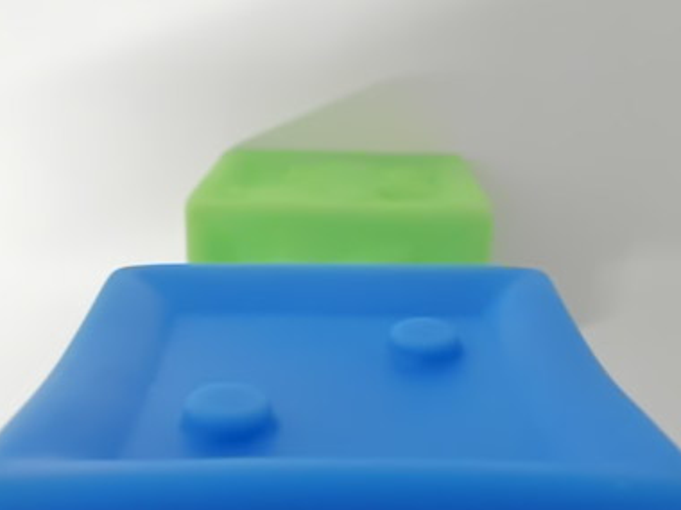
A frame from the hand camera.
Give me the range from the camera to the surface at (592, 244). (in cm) 20.6 centimetres
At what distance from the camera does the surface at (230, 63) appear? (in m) 0.196 metres
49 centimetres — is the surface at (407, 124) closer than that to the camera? yep
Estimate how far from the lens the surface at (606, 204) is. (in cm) 20.3 centimetres
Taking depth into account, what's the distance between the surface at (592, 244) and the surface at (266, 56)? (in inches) 3.3 inches
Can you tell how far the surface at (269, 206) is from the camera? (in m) 0.153 metres
